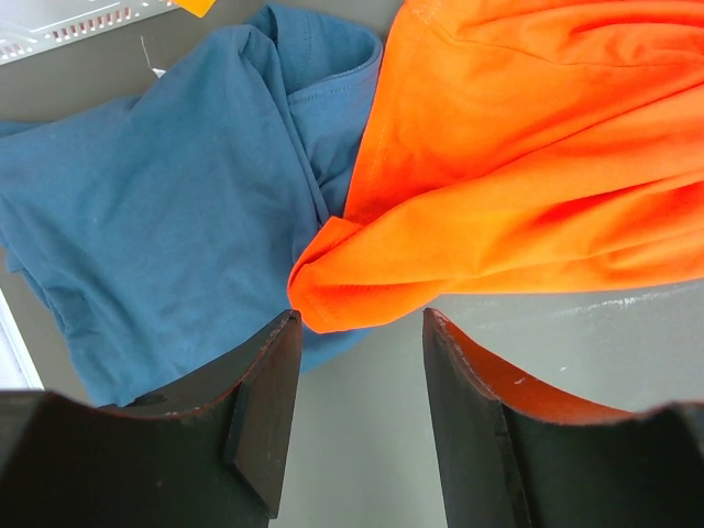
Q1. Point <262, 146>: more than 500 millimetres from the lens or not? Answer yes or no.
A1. No

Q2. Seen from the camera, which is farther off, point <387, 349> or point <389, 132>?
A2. Point <387, 349>

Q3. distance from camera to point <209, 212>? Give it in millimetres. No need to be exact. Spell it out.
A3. Two hundred seventy-three millimetres

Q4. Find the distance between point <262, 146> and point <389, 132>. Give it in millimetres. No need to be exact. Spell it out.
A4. Seventy-six millimetres

